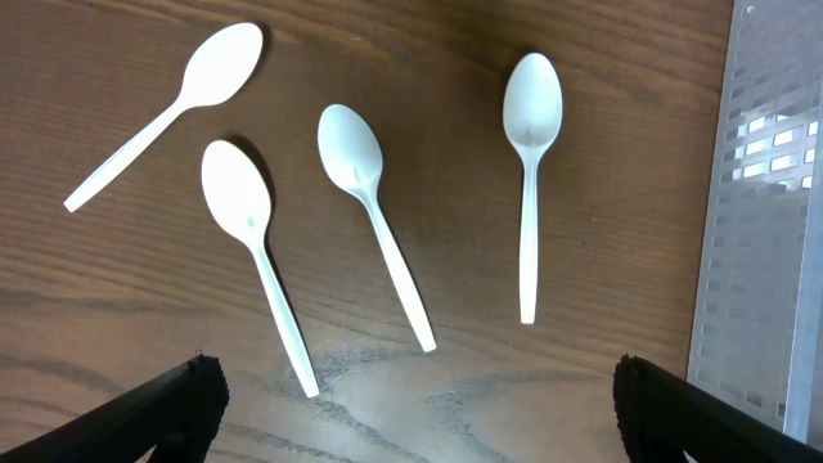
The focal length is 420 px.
How big a vertical shift, in the tool frame, aims the gripper at the white plastic spoon at <533, 103> (mm)? A rough figure will do.
Answer:
30 millimetres up relative to the gripper axis.
What lateral and vertical jog brings the TCP onto the line toward the white utensil at <226, 55> (mm)? A rough figure will do.
Answer:
The offset is 118 millimetres left and 57 millimetres up.
In a straight line, how far is the white handle at <280, 310> from the fingertips (mm)? A rough figure will do.
Answer:
189 millimetres in a straight line.
Which direction and how far sideways to align the fingertips with the white plastic spoon at <533, 103> (mm)? A rough figure will do.
Answer:
74 millimetres right.
What is the depth gap between the gripper fingertips and the white utensil at <226, 55>, along the approach direction only (mm)? A rough figure will do.
Answer:
Approx. 212 millimetres.
